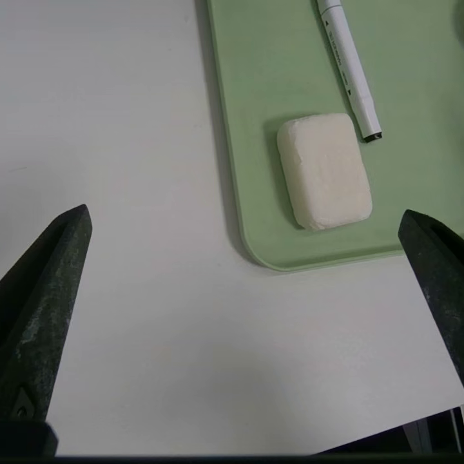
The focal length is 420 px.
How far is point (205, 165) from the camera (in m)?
0.313
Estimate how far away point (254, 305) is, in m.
0.313
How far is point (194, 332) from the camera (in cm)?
29.8
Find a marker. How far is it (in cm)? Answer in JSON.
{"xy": [334, 21], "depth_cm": 34.5}
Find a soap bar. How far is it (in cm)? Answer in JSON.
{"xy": [325, 174], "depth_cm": 31.0}
